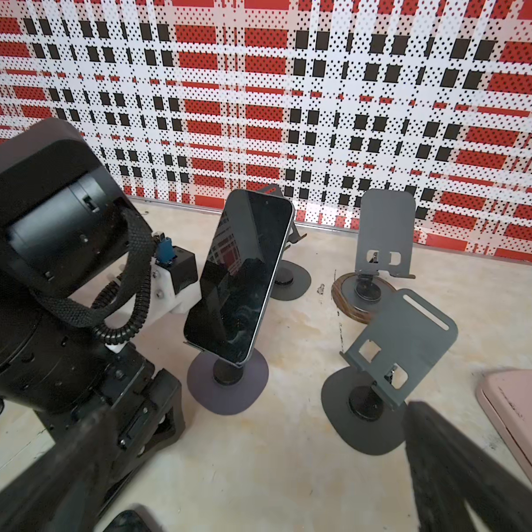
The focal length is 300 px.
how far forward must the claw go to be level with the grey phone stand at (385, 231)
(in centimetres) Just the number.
27.8

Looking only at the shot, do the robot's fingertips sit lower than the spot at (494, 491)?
no

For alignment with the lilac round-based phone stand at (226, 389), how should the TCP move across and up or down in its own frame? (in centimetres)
left by 3.2, down by 16.5

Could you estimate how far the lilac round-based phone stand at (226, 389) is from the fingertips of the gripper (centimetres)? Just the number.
23.1

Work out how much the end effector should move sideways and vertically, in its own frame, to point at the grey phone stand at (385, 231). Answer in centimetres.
right by 15.9, down by 4.9

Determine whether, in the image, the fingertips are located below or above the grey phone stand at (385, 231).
below

